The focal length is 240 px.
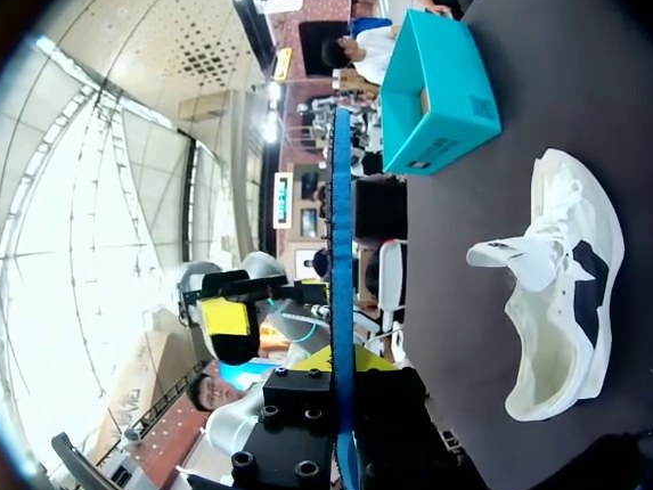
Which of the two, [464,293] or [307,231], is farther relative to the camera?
[307,231]

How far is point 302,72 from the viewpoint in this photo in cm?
487.8

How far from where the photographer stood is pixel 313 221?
6.691m

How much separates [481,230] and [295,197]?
652.2cm

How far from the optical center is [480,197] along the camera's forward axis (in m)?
0.392

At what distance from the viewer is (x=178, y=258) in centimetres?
500.0

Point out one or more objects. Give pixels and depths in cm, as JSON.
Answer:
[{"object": "insole", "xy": [340, 251], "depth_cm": 8.5}]

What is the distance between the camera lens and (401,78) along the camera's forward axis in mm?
559

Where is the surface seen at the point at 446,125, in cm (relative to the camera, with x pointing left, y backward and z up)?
(-19.2, -32.5, 20.0)

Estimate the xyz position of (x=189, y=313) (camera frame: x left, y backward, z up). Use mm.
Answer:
(135, -200, -65)

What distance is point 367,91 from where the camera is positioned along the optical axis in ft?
14.091

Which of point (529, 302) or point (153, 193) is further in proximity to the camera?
point (153, 193)

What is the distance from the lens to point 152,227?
415.8 centimetres

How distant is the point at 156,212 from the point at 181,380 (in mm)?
3782

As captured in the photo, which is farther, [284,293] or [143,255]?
[143,255]

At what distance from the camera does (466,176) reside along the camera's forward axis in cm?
43.9

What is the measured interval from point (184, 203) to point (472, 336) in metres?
6.379

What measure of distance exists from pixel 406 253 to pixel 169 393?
542.4 centimetres
